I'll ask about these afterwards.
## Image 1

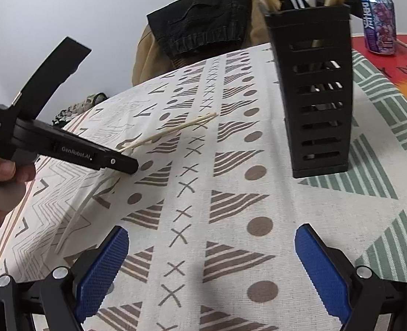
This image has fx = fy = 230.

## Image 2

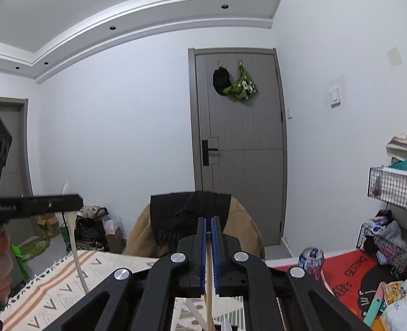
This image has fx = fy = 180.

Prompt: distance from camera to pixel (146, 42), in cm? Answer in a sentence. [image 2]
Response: Measured from the camera, pixel (146, 42) is 160.1 centimeters away.

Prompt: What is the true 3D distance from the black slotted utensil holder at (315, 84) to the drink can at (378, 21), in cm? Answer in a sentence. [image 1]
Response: The distance separating the black slotted utensil holder at (315, 84) and the drink can at (378, 21) is roughly 30.3 centimeters.

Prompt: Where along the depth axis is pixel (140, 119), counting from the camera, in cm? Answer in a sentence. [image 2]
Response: From the look of it, pixel (140, 119) is 169.6 centimeters from the camera.

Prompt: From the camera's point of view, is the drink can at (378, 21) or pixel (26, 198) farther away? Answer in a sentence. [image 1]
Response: Of pixel (26, 198) and the drink can at (378, 21), the more distant from the viewpoint is pixel (26, 198).

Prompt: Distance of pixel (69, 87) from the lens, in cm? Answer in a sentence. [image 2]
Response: From the lens, pixel (69, 87) is about 171.2 centimeters away.

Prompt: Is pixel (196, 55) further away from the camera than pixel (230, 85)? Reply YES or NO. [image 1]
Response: YES.

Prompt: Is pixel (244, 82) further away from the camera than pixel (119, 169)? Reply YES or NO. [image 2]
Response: NO.

